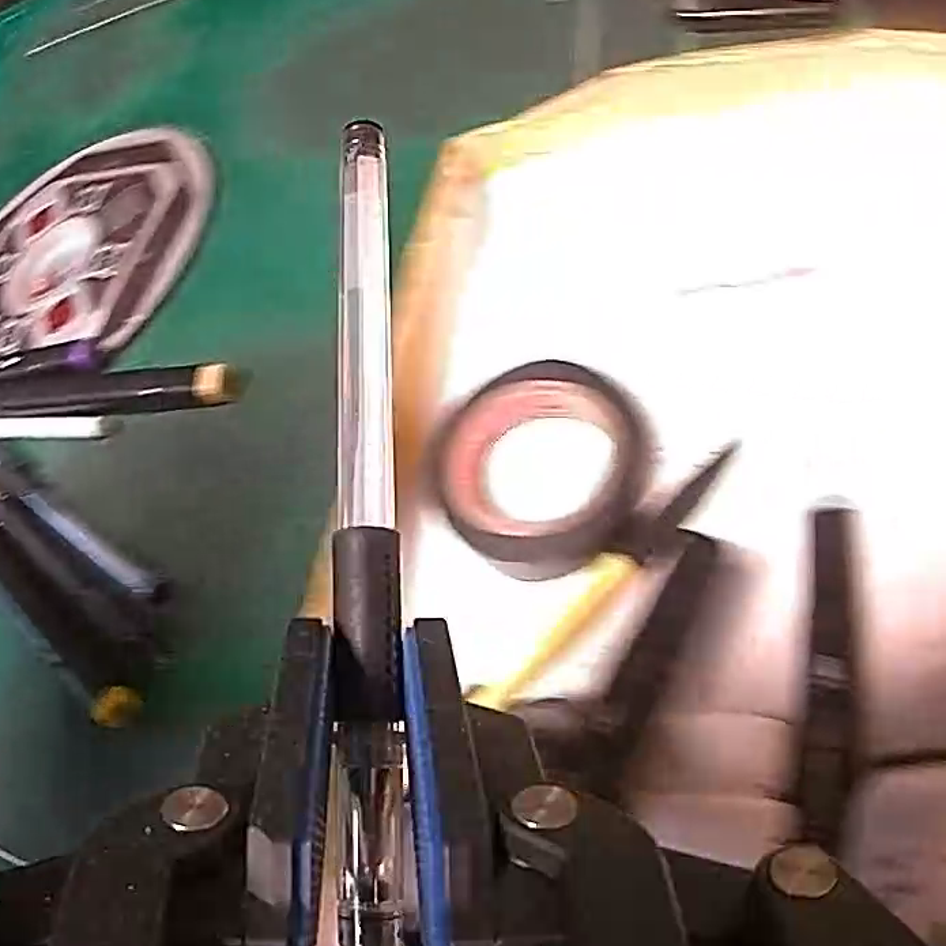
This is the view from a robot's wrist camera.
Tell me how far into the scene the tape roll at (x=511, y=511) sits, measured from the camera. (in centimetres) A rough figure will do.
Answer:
The camera is 23 centimetres from the tape roll at (x=511, y=511).
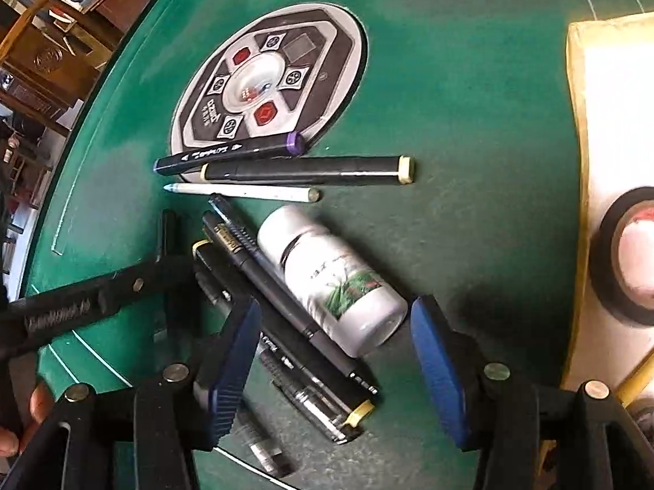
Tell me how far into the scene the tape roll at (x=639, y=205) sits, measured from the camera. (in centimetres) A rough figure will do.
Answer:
The camera is 11 centimetres from the tape roll at (x=639, y=205).
